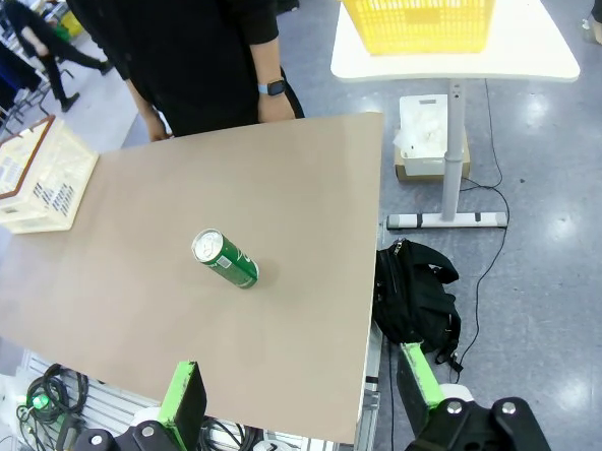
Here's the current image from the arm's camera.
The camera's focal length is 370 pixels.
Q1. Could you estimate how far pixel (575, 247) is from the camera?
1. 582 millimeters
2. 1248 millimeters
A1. 2. 1248 millimeters

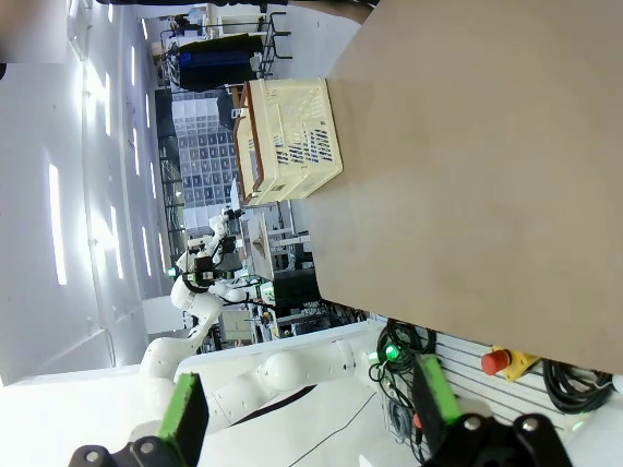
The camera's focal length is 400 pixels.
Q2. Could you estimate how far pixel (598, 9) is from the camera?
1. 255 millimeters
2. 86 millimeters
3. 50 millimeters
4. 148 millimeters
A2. 1. 255 millimeters

